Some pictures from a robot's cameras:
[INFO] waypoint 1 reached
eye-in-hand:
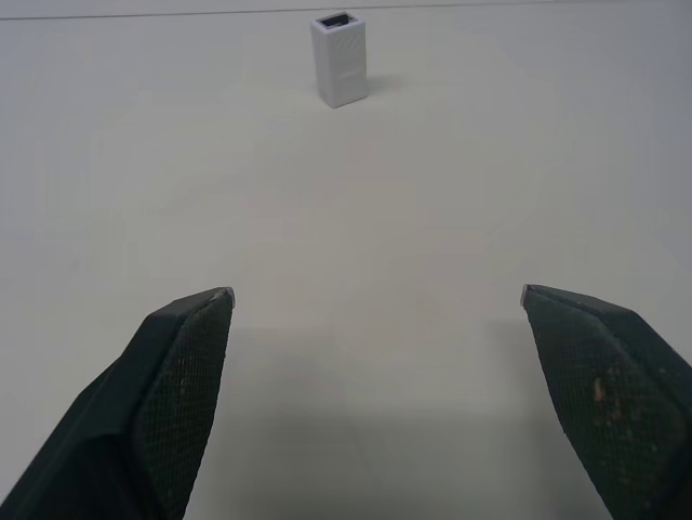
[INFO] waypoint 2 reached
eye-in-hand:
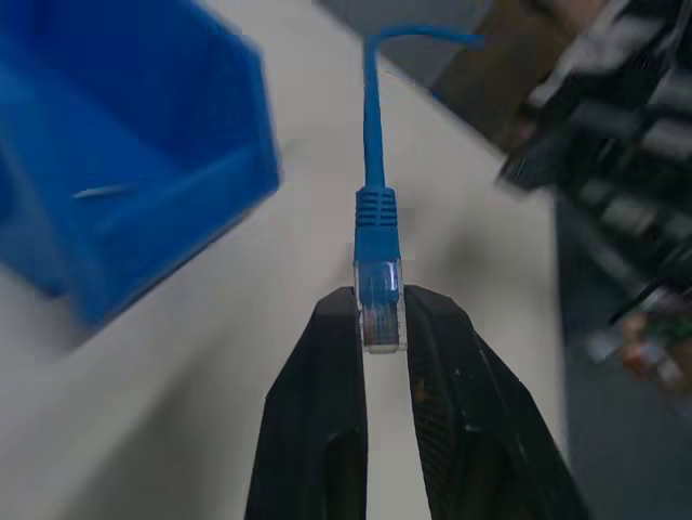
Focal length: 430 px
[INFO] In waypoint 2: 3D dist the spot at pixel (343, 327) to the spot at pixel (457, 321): 2 centimeters
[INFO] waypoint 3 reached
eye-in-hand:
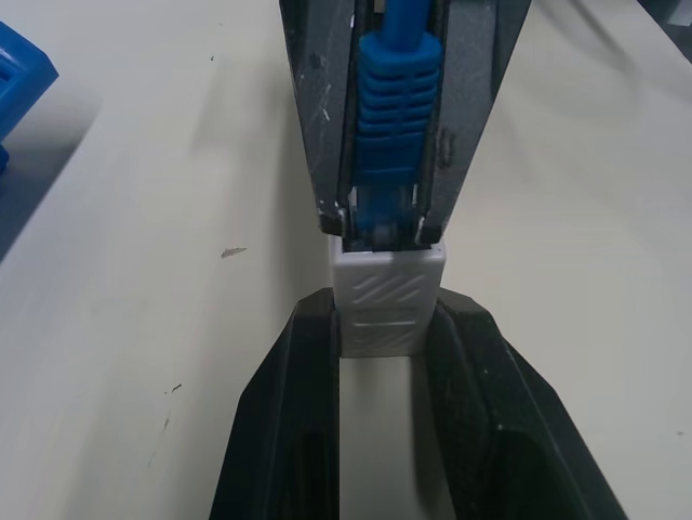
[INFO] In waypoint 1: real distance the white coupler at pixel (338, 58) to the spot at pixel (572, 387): 17 centimeters
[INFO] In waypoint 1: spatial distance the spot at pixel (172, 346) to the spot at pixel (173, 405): 1 centimeter
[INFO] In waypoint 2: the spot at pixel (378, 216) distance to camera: 10 centimeters
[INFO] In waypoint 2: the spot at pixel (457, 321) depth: 8 centimeters
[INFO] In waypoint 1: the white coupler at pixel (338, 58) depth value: 20 centimeters
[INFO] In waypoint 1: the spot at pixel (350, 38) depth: 19 centimeters
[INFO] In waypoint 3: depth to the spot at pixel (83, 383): 9 centimeters
